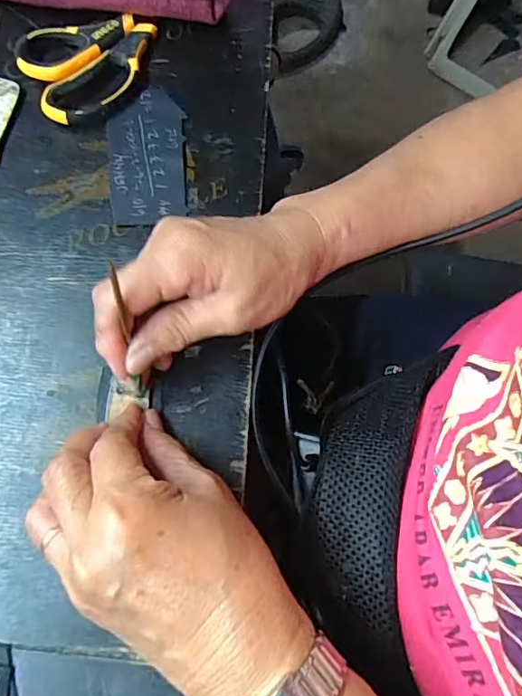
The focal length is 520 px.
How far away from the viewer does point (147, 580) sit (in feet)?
0.689

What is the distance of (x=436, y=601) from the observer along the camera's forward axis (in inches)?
9.91

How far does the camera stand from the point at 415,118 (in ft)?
4.369

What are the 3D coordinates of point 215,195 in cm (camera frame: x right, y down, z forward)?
(-3.0, -10.3, 34.0)

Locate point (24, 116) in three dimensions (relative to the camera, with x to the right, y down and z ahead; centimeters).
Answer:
(-16.6, -16.4, 35.1)

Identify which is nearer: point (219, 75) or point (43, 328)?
point (43, 328)

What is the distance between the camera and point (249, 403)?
0.302m

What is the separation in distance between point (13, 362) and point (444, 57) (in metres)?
1.335

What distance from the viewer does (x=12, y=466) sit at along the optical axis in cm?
28.5

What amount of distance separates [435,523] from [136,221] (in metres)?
0.242

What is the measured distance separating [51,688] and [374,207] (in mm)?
286

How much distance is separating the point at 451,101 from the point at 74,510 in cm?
145.7

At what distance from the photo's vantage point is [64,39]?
1.202 feet

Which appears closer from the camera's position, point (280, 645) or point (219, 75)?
point (280, 645)

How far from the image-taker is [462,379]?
25.7 centimetres

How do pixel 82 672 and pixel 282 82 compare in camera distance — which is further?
pixel 282 82

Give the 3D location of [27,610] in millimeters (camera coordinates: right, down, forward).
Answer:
(-113, 125, 267)

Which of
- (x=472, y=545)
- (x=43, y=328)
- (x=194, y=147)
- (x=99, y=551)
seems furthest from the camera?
(x=194, y=147)

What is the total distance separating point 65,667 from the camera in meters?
0.261

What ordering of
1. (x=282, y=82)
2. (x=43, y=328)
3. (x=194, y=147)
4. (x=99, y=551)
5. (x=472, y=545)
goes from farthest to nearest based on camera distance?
(x=282, y=82), (x=194, y=147), (x=43, y=328), (x=472, y=545), (x=99, y=551)

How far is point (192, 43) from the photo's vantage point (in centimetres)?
37.9

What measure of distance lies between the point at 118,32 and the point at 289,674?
1.339ft

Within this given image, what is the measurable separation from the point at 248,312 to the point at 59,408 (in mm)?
123
